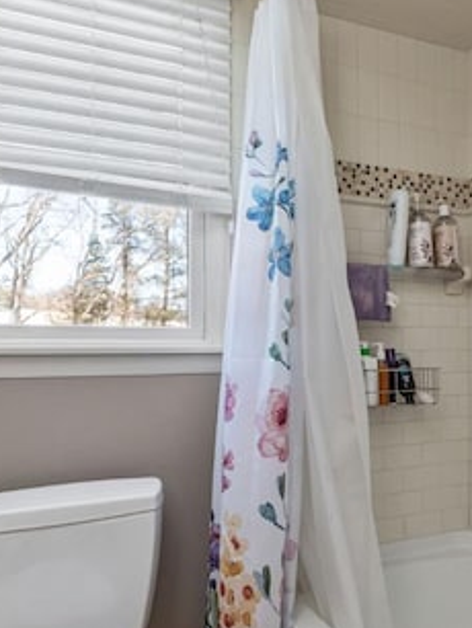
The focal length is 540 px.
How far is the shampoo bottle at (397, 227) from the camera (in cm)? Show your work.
Endpoints: (400, 187), (395, 268)
True size ~ 27.6 cm
Size in the image = sqrt((400 - 395)**2 + (268 - 187)**2) = 81 px
Depth = focal length * true size / size in the image = 540 * 27.6 / 81 = 184.0 cm
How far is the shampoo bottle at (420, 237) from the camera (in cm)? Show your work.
Endpoints: (419, 206), (419, 268)
True size ~ 21.4 cm
Size in the image = 268 - 206 = 62 px
Depth = focal length * true size / size in the image = 540 * 21.4 / 62 = 186.4 cm
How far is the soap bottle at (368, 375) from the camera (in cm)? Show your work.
Endpoints: (367, 343), (374, 406)
True size ~ 20.4 cm
Size in the image = sqrt((374 - 367)**2 + (406 - 343)**2) = 63 px
Depth = focal length * true size / size in the image = 540 * 20.4 / 63 = 174.9 cm
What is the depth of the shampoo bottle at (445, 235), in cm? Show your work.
Endpoints: (443, 203), (448, 268)
True size ~ 23.0 cm
Size in the image = sqrt((448 - 443)**2 + (268 - 203)**2) = 65 px
Depth = focal length * true size / size in the image = 540 * 23.0 / 65 = 191.1 cm
